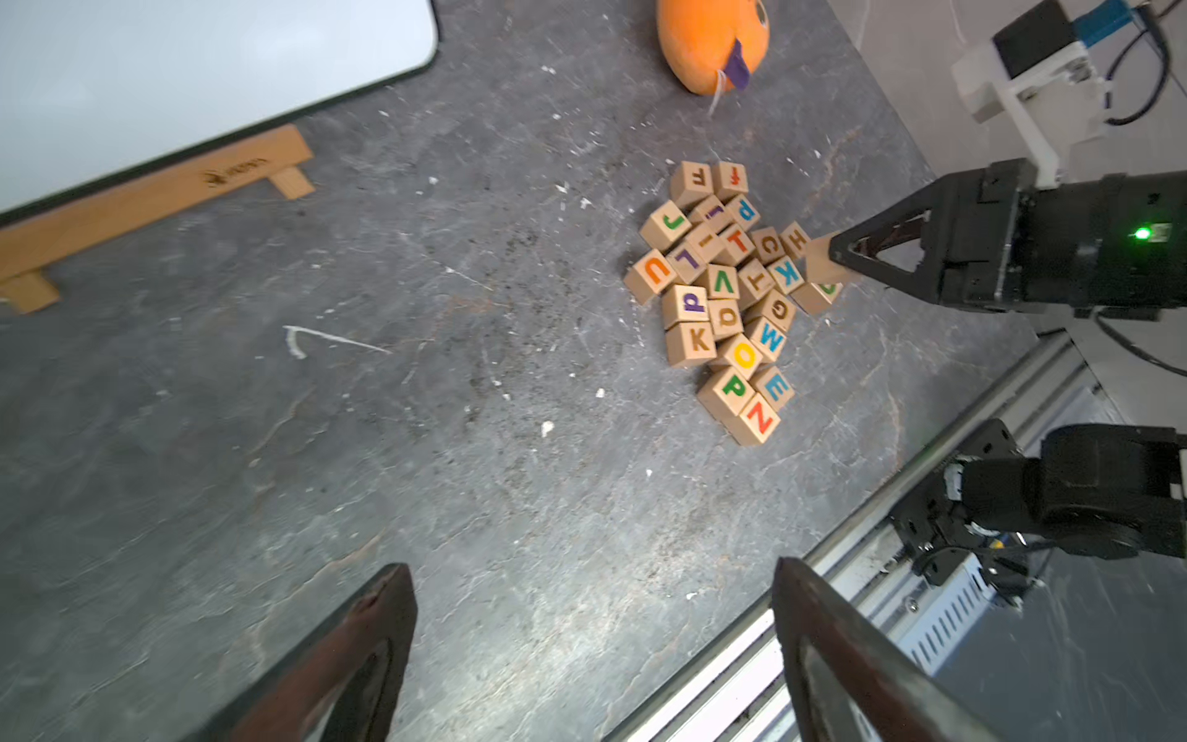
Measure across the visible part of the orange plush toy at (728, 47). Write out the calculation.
True span: about 10.3 cm
Edges: (661, 47), (767, 47)
Span in pixels = 767 - 661 = 106 px
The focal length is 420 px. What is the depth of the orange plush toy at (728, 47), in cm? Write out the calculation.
Distance from the camera = focal length * true span / span in pixels = 420 * 10.3 / 106 = 40.8 cm
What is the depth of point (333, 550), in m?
0.27
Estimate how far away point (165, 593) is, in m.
0.24
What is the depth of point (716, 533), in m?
0.34
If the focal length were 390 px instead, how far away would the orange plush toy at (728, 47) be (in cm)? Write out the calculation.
Distance from the camera = focal length * true span / span in pixels = 390 * 10.3 / 106 = 37.9 cm
